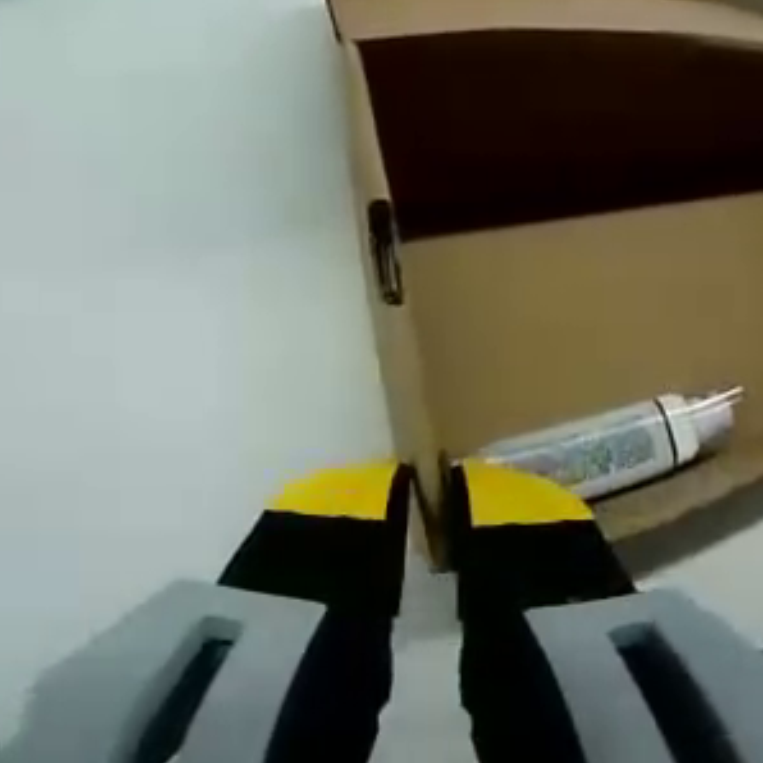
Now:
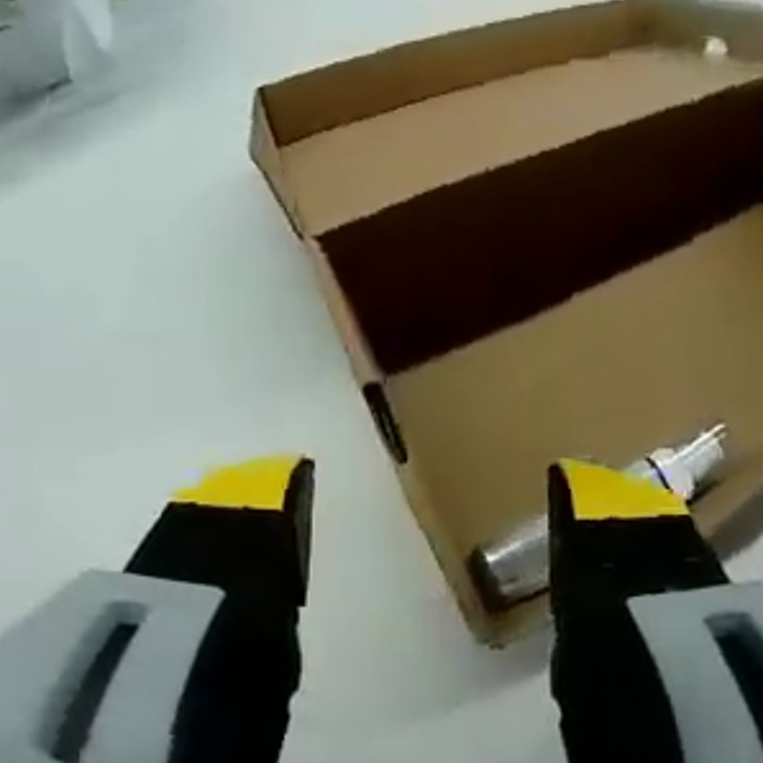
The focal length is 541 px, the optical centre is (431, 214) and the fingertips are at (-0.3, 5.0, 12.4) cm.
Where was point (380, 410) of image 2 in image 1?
[381, 242]
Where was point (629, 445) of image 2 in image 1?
[643, 382]
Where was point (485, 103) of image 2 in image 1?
out of view
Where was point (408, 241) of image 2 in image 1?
[454, 82]
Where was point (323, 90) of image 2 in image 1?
out of view
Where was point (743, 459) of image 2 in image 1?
[749, 436]
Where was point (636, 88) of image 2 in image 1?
[712, 21]
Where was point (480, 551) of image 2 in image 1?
[456, 459]
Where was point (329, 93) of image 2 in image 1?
out of view
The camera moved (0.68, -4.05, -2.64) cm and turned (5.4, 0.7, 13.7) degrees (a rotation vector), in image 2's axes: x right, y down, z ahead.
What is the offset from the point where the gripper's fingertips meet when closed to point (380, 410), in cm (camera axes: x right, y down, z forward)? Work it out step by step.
In image 1: (381, 242)
Lens distortion: too large to triangulate
Depth by eye ≈ 16.6 cm
Right of the camera ≈ -1.7 cm
Down from the camera ≈ 6.3 cm
From the fingertips = (right, down, depth) - fingertips = (-1.7, 6.3, 16.6) - (-0.3, 5.0, 12.4) = (-1.4, 1.3, 4.2) cm
Would the fingertips close on that exact spot? no
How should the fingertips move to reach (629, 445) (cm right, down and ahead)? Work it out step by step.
In image 1: (643, 382)
Lens distortion: too large to triangulate
Depth by eye ≈ 22.5 cm
Right of the camera ≈ 9.3 cm
Down from the camera ≈ 10.8 cm
From the fingertips = (right, down, depth) - fingertips = (9.3, 10.8, 22.5) - (-0.3, 5.0, 12.4) = (9.6, 5.8, 10.1) cm
Would the fingertips close on that exact spot? no
